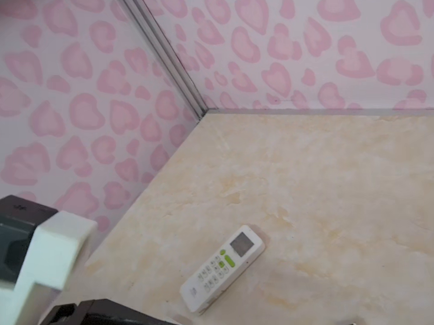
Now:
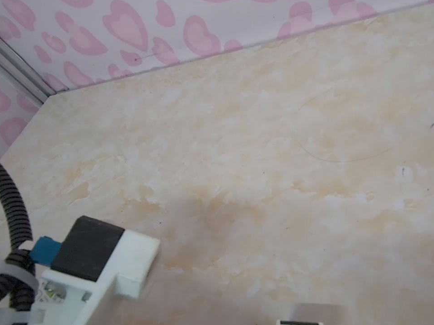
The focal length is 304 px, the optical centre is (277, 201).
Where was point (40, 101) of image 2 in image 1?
[197, 115]
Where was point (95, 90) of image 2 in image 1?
[243, 119]
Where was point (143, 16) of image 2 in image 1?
[292, 76]
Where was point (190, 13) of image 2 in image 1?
[328, 80]
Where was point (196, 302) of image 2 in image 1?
[315, 297]
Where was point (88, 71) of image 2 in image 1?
[237, 100]
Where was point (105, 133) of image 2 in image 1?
[251, 157]
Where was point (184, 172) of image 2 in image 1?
[311, 205]
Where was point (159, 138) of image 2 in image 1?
[293, 173]
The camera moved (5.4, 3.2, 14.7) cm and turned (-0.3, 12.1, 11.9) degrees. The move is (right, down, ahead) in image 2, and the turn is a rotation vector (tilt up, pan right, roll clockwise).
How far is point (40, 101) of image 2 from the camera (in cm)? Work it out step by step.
Match in image 1: (197, 115)
Lens distortion: small, but non-square pixels can throw off triangulation
Depth by eye ≈ 63.8 cm
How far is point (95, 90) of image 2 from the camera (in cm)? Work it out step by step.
Match in image 1: (243, 119)
Lens distortion: small, but non-square pixels can throw off triangulation
Depth by eye ≈ 52.8 cm
